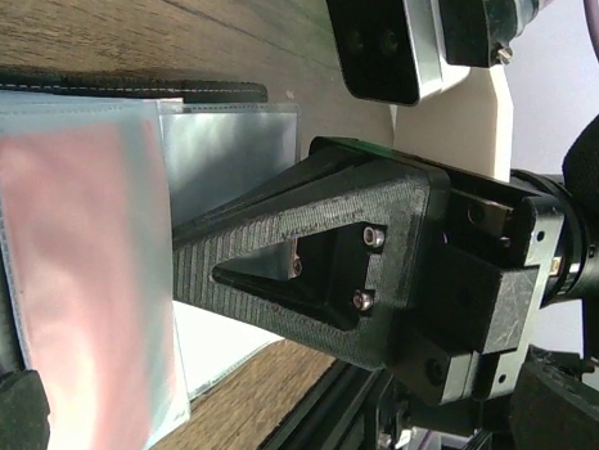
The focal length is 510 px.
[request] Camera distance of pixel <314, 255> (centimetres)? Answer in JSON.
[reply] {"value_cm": 18}
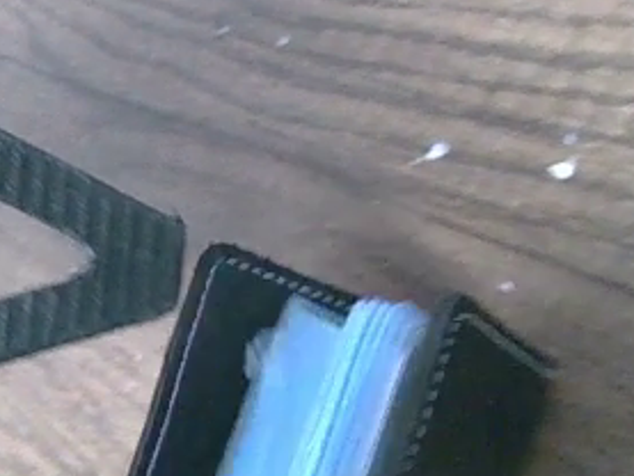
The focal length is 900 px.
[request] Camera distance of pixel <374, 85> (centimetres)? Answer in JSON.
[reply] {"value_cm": 26}
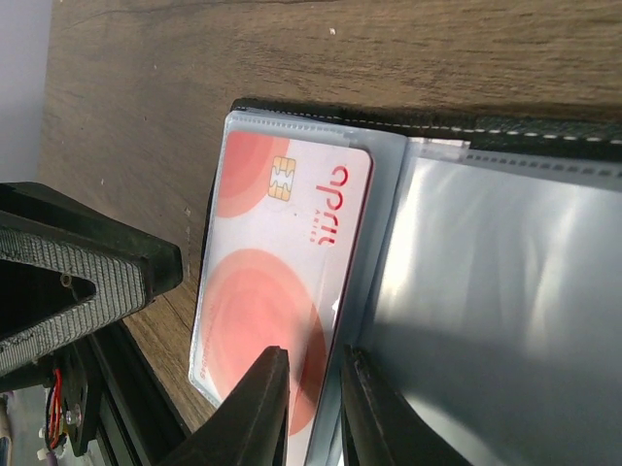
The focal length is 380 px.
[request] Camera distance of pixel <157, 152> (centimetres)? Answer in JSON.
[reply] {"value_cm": 20}
